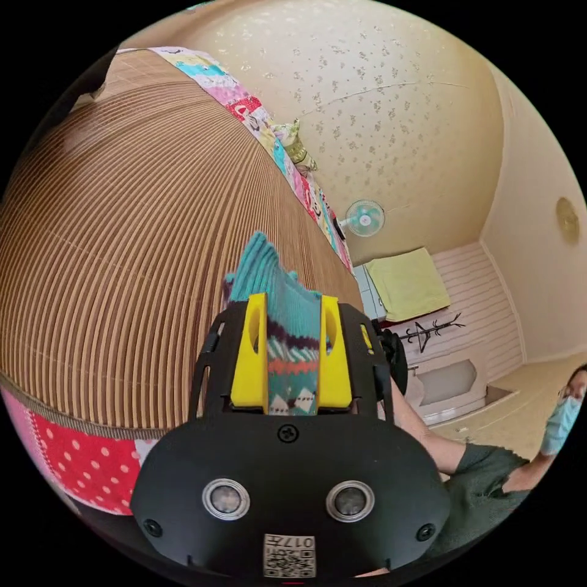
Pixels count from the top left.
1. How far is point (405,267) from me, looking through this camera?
It's 226.4 cm away.
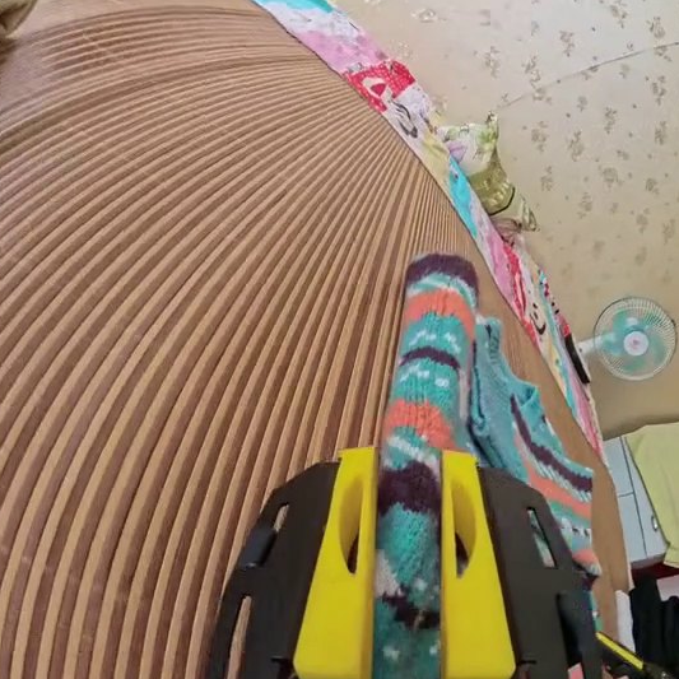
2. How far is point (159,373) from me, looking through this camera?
It's 16.0 cm away.
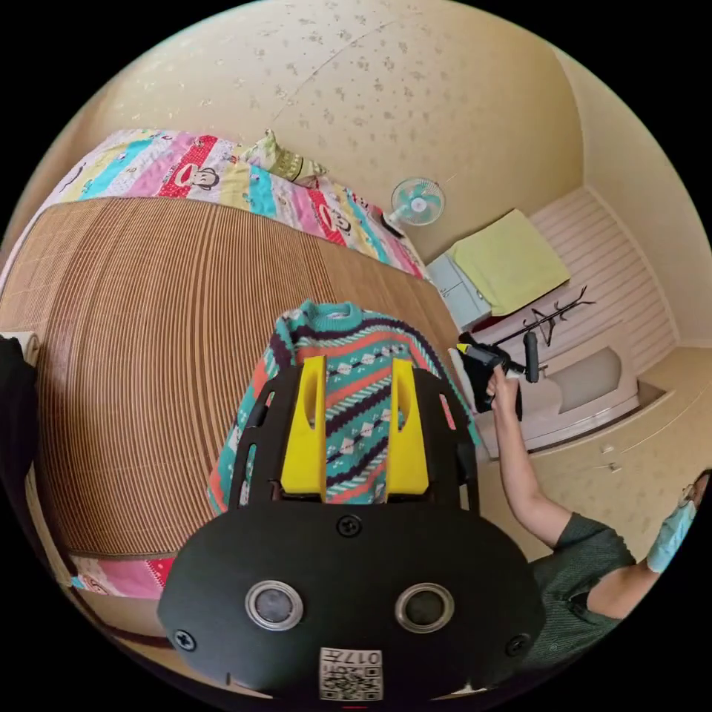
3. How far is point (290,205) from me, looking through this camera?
It's 78.7 cm away.
